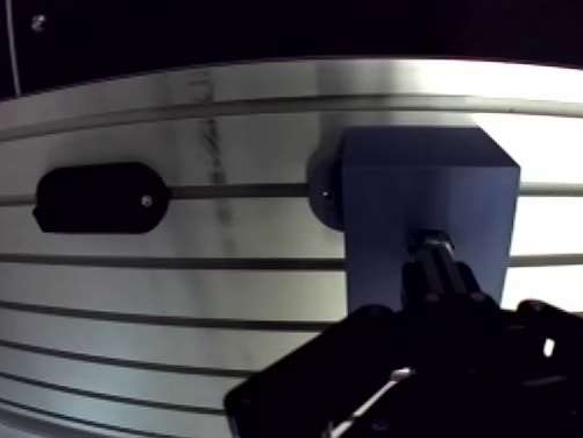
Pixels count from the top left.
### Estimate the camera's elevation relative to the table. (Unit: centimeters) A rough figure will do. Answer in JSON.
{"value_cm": 24}

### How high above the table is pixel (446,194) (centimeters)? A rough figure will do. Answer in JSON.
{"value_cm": 7}

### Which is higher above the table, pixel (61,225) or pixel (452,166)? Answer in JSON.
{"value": "pixel (452,166)"}

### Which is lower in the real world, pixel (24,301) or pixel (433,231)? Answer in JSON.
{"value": "pixel (24,301)"}

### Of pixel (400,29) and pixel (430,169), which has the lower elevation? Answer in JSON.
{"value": "pixel (400,29)"}

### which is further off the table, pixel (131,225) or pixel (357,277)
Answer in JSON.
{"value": "pixel (357,277)"}

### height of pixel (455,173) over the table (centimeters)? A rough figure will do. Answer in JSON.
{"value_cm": 7}

